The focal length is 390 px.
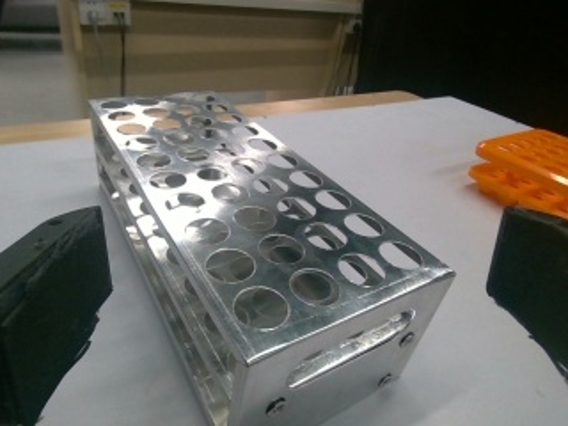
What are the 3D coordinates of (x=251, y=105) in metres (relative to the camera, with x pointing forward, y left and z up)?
(0.603, 0.053, 0.168)

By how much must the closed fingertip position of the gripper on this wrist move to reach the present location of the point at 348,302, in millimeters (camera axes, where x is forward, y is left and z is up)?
(28, -22, -25)

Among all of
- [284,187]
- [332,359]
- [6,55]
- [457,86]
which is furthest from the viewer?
[6,55]

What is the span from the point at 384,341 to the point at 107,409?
5.05 inches

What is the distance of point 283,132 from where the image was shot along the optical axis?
46.5 centimetres

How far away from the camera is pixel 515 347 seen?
0.773 ft

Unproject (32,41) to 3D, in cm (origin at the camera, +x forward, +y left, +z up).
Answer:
(342.5, 235.4, 160.7)

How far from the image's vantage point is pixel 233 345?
121 mm

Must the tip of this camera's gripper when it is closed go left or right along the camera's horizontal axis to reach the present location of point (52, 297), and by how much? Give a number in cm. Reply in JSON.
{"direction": "left", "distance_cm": 4.2}

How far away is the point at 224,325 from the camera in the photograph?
4.95 inches

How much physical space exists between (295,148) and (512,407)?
304mm

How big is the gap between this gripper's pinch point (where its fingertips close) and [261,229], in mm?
58

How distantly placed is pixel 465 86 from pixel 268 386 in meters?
1.47

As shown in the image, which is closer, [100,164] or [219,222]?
[219,222]

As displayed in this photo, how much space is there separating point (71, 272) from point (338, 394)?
0.440ft

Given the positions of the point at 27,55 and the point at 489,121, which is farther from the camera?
the point at 27,55

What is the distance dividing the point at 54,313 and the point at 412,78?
1.65m

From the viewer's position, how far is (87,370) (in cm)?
18.4

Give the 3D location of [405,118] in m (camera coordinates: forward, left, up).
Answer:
(0.575, -0.176, 0.139)

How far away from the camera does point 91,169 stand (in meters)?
0.34

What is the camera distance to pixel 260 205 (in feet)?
0.61

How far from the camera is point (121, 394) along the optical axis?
17.7 centimetres

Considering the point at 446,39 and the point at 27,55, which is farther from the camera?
the point at 27,55

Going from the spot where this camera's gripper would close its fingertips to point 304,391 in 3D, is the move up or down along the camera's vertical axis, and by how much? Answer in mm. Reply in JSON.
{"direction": "down", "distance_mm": 60}

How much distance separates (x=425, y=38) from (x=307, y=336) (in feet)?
5.21

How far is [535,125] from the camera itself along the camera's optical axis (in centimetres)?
119.1

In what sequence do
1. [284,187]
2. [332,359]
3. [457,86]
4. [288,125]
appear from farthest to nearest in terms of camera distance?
[457,86], [288,125], [284,187], [332,359]
